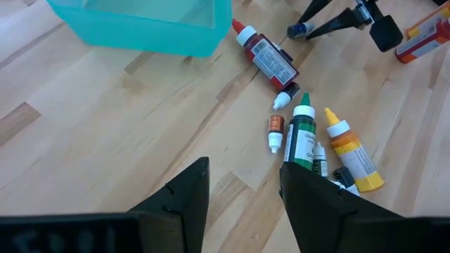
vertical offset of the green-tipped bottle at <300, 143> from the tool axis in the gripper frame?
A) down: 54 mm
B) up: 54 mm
A
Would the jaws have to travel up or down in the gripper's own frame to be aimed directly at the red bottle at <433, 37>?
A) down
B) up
B
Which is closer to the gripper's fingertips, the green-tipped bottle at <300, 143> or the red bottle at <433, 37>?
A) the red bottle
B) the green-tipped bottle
B
